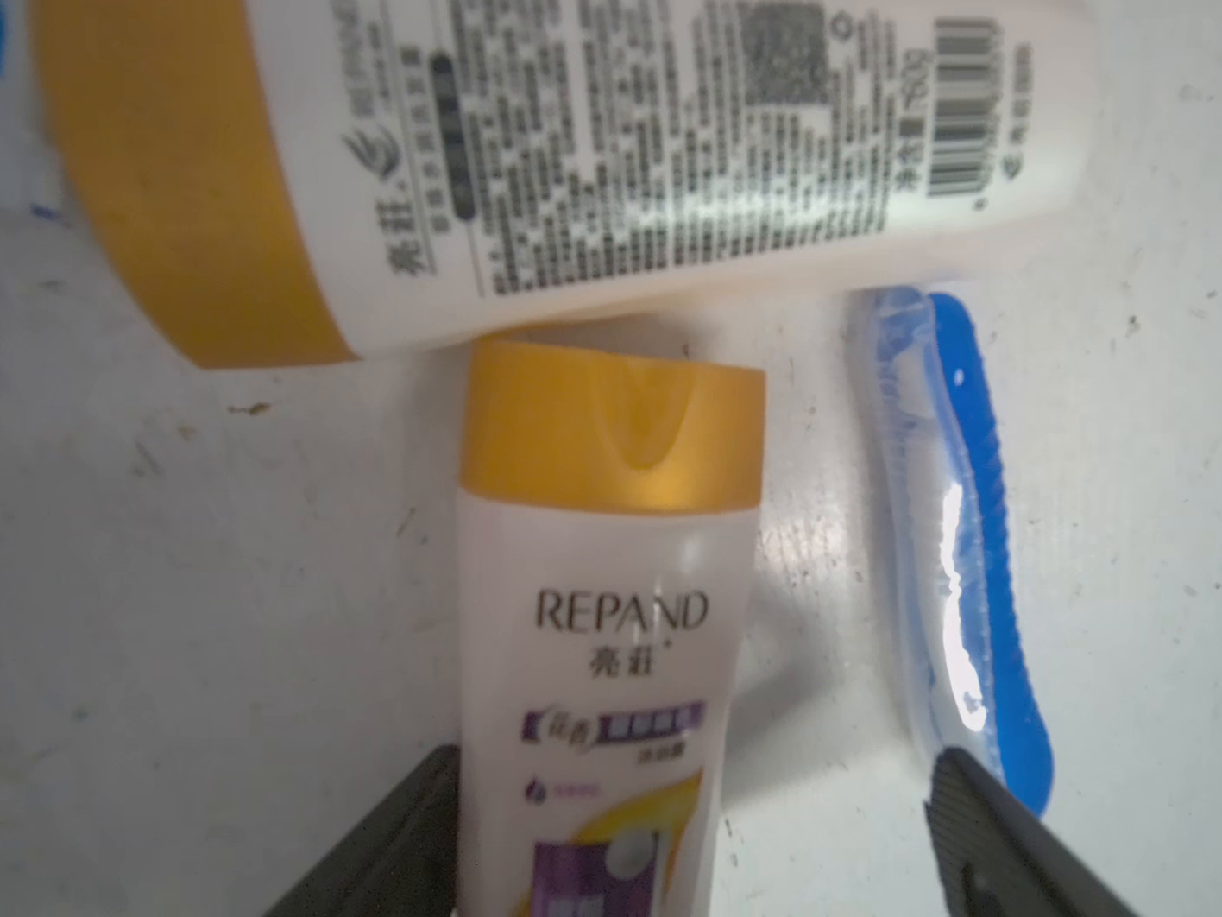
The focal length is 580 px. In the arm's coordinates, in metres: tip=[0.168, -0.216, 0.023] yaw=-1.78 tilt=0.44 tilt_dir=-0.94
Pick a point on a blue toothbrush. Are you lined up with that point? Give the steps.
Blue toothbrush: pixel (960, 553)
Where the gripper would land: (669, 761)
Gap right in the image ≈ 0.053 m
Gap up in the image ≈ 0.029 m
Image right, in the arm's axes = (cos(yaw), sin(yaw)) = (cos(-1.78), sin(-1.78)) = (-0.208, -0.978)
Image up, in the arm's axes = (-sin(yaw), cos(yaw)) = (0.978, -0.208)
Move = gap right * image right + gap up * image up = 0.053 * (-0.208, -0.978) + 0.029 * (0.978, -0.208) = (0.017, -0.058) m
New position = tip + move = (0.168, -0.216) + (0.017, -0.058) = (0.185, -0.274) m
Distance to move = sqrt(0.017^2 + (-0.058)^2) = 0.060 m
Lined up (within 0.02 m)? 0.060 >= 0.02, so no
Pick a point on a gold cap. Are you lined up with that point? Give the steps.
Gold cap: pixel (613, 431)
Where the gripper would land: (669, 761)
Gap right in the image ≈ -0.013 m
Gap up in the image ≈ 0.055 m
Image right, in the arm's axes = (cos(yaw), sin(yaw)) = (cos(-1.78), sin(-1.78)) = (-0.208, -0.978)
Image up, in the arm's axes = (-sin(yaw), cos(yaw)) = (0.978, -0.208)
Move = gap right * image right + gap up * image up = -0.013 * (-0.208, -0.978) + 0.055 * (0.978, -0.208) = (0.056, 0.001) m
New position = tip + move = (0.168, -0.216) + (0.056, 0.001) = (0.224, -0.215) m
Distance to move = sqrt(0.056^2 + 0.001^2) = 0.056 m
Lined up (within 0.02 m)? 0.056 >= 0.02, so no
